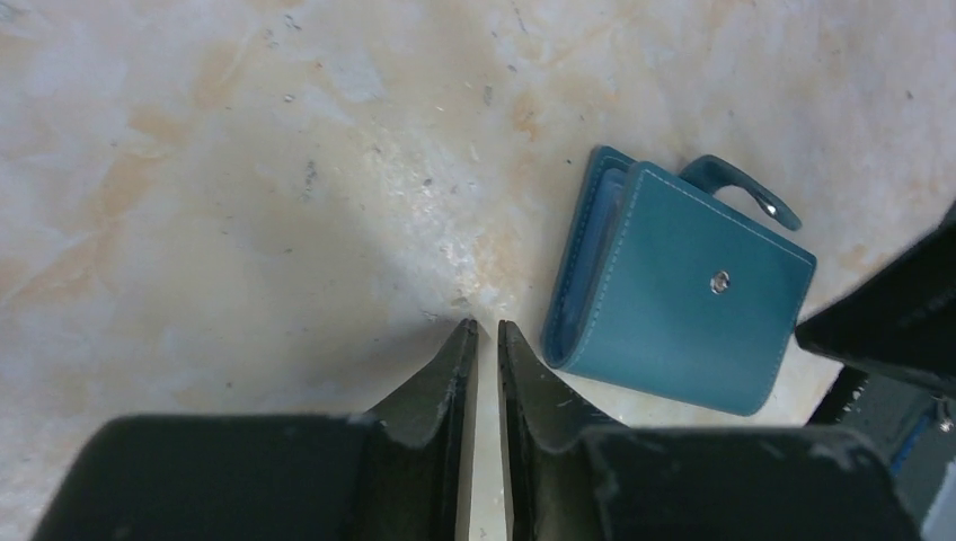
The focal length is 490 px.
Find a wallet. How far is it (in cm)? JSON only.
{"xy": [682, 286], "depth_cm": 16.6}
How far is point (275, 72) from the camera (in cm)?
12.5
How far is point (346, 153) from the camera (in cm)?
13.4
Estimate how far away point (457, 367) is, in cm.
10.8
